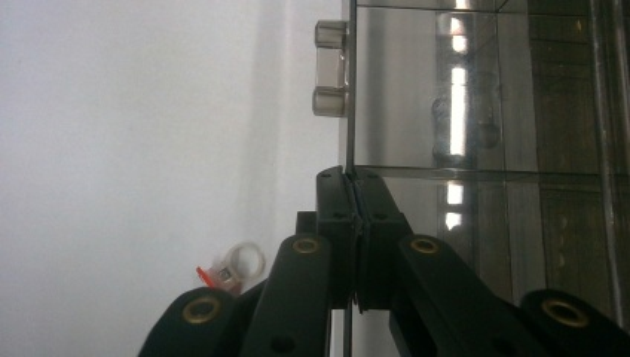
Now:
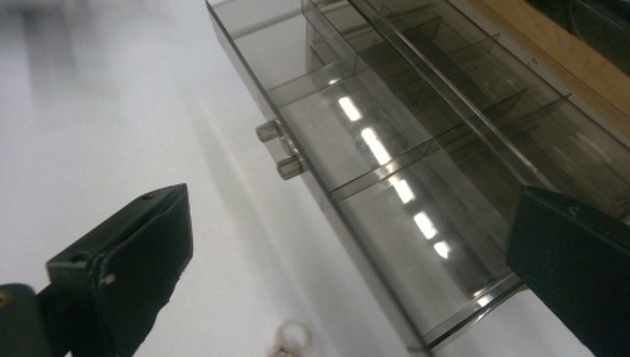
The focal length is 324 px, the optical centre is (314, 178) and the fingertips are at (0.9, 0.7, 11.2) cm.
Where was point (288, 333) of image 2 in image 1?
[243, 255]
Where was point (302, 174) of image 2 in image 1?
[338, 119]
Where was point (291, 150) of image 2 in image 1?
[343, 80]
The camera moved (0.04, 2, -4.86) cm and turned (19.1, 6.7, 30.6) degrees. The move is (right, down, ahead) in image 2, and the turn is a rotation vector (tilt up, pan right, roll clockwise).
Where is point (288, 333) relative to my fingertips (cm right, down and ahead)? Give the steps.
In image 1: (243, 255)
Lens distortion: small
With the camera's turn undone = (243, 255) rotated by (-19.1, -6.7, -30.6) degrees = (280, 427)
Disparity in y = 427 − 333 = 94 px
Pixels from centre = 427 − 178 = 249 px
Depth = (focal length × move down − pixels from centre × move ahead) ÷ disparity = (324 × 2 − 249 × (-4.86)) ÷ 94 = (648 − (-1210.14)) ÷ 94 = 1858.14 ÷ 94 = 19.8 cm
Right of the camera = (x − centre x) × depth ÷ focal length = (288 − 314) × 19.8 ÷ 324 = -1.6 cm
Down from the camera = (y − centre y) × depth ÷ focal length = (333 − 178) × 19.8 ÷ 324 = 9.5 cm
From the fingertips = (right, down, depth) − fingertips = (-1.6, 9.5, 19.8) − (0.9, 0.7, 11.2) = (-2.5, 8.8, 8.6) cm
Between the fingers? no
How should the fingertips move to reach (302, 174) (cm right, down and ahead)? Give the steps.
In image 1: (338, 119)
Lens distortion: small
With the camera's turn undone = (338, 119) rotated by (-19.1, -6.7, -30.6) degrees = (297, 229)
Disparity in y = 229 − 174 = 55 px
Pixels from centre = 229 − 178 = 51 px
Depth = (focal length × move down − pixels from centre × move ahead) ÷ disparity = (324 × 2 − 51 × (-4.86)) ÷ 55 = (648 − (-247.86)) ÷ 55 = 895.86 ÷ 55 = 16.3 cm
Right of the camera = (x − centre x) × depth ÷ focal length = (302 − 314) × 16.3 ÷ 324 = -0.6 cm
Down from the camera = (y − centre y) × depth ÷ focal length = (174 − 178) × 16.3 ÷ 324 = -0.2 cm
From the fingertips = (right, down, depth) − fingertips = (-0.6, -0.2, 16.3) − (0.9, 0.7, 11.2) = (-1.5, -0.9, 5.1) cm
Between the fingers? no
